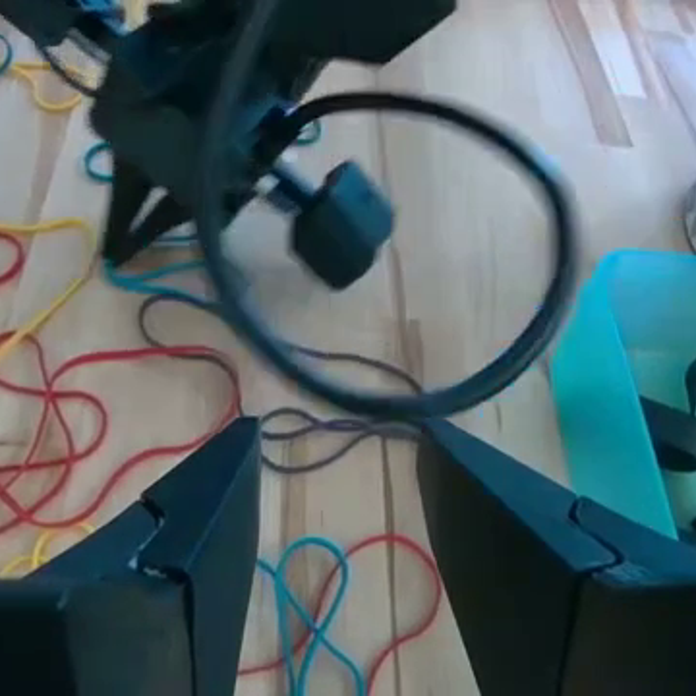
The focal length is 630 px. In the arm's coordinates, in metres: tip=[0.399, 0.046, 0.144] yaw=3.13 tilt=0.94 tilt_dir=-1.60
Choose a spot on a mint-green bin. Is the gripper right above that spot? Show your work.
Mint-green bin: at (666, 302)
Spot straight below the gripper: (308, 615)
Offset right in the picture ≈ 0.162 m
Offset up in the picture ≈ 0.128 m
Picture right, in the arm's axes = (cos(yaw), sin(yaw)) = (cos(3.13), sin(3.13)) = (-1.000, 0.012)
Picture up, in the arm's axes = (-sin(yaw), cos(yaw)) = (-0.012, -1.000)
Move = offset right × picture right + offset up × picture up = 0.162 × (-1.000, 0.012) + 0.128 × (-0.012, -1.000) = (-0.164, -0.126) m
New position = tip + move = (0.399, 0.046) + (-0.164, -0.126) = (0.235, -0.080) m
Distance to move = √((-0.164)² + (-0.126)²) = 0.207 m
Lined up (within 0.02 m)? 0.207 ≥ 0.02, so no
